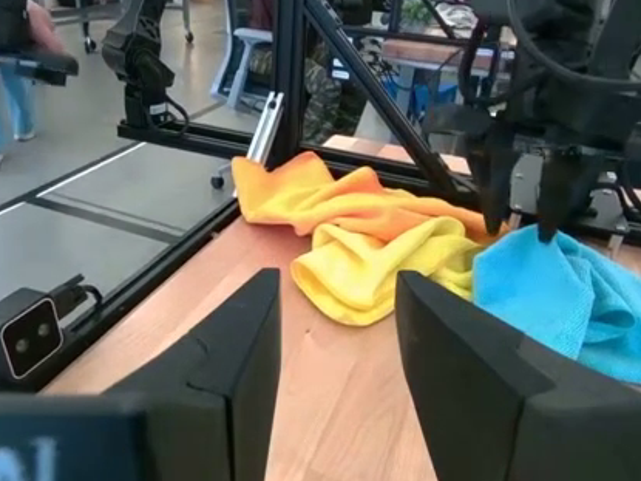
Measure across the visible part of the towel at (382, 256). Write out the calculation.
Physical size: about 26.7 cm
Opposite edges: (238, 196), (469, 293)
Apparent size = sqrt((469 - 238)^2 + (293 - 196)^2) = 251 px
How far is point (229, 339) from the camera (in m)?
0.075
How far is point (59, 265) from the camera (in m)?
1.757
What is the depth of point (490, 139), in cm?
38.2
